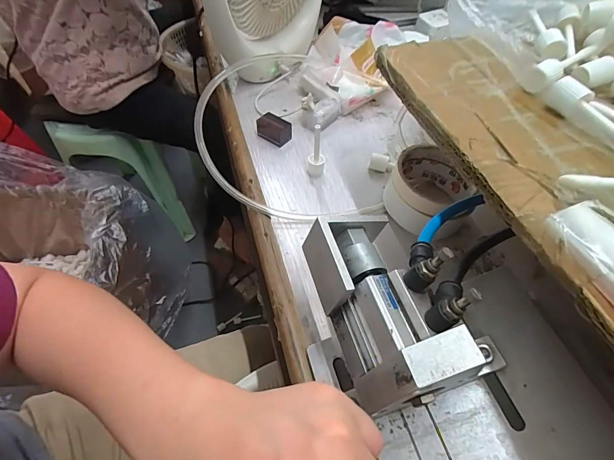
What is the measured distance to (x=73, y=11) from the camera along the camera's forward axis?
0.638 metres

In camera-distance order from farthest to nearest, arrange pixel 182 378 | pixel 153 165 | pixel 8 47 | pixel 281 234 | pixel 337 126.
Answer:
pixel 8 47
pixel 153 165
pixel 337 126
pixel 281 234
pixel 182 378

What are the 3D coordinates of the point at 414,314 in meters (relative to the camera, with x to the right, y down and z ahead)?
(0.062, 0.049, 0.199)

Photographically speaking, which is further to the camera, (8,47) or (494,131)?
(8,47)

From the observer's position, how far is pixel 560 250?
0.162 metres

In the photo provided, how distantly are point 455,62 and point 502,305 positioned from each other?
0.196 metres

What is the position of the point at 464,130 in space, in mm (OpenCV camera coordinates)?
(104, -65, 227)

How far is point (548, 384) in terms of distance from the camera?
211 millimetres

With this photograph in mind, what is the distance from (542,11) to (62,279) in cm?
46.1

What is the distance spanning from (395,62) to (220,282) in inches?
36.52

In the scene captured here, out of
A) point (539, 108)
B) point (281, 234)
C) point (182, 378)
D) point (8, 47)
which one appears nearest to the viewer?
point (182, 378)

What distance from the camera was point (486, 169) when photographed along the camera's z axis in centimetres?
20.4

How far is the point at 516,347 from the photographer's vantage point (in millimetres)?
224

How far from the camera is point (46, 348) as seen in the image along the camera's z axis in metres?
0.215

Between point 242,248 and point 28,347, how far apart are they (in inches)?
32.49

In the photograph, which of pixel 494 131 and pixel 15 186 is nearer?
pixel 494 131

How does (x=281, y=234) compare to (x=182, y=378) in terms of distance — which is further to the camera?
(x=281, y=234)

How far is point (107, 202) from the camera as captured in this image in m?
0.686

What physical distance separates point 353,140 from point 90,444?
0.437 metres

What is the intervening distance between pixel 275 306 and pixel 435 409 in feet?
0.463

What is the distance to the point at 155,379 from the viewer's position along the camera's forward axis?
17.9cm

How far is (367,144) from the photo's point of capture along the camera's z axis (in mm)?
437

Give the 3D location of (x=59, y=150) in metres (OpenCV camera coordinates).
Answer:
(-0.666, -0.214, 0.930)
